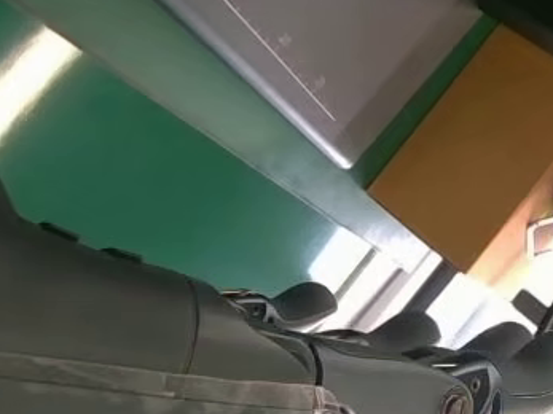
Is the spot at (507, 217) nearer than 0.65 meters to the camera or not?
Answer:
Yes.
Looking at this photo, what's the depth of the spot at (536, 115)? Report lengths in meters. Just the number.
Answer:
0.518
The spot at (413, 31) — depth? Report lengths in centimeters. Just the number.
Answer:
41.6
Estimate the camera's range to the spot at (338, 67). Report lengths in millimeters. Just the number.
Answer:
390
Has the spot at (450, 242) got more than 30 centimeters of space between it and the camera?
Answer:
Yes.
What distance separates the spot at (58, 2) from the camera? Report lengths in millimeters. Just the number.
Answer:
286
